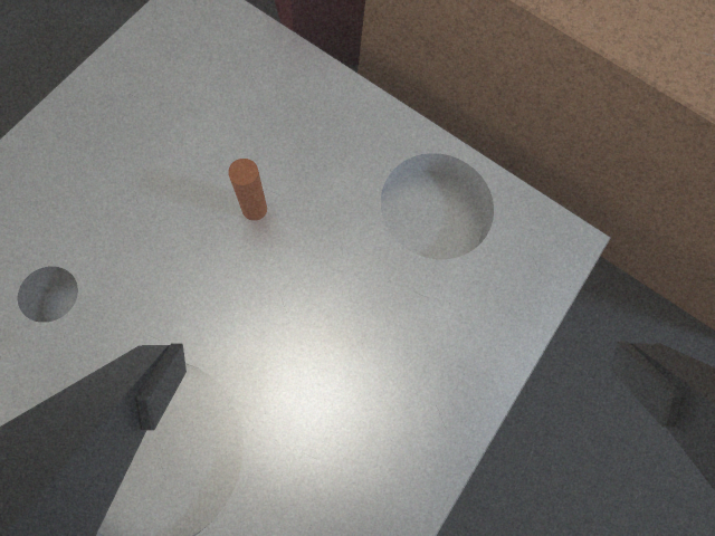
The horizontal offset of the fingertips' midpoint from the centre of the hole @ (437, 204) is 6 cm.
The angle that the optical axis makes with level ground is 73 deg.
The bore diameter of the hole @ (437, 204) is 4 cm.
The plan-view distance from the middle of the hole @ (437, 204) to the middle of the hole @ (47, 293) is 11 cm.
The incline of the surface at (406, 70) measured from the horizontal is 90 deg.
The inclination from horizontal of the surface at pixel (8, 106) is 0 deg.
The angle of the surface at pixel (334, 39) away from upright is 0 deg.
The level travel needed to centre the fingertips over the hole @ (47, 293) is 9 cm.
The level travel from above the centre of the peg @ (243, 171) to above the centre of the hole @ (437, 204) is 6 cm.
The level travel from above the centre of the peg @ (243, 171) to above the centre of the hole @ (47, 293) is 6 cm.
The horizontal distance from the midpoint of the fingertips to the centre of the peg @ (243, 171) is 6 cm.
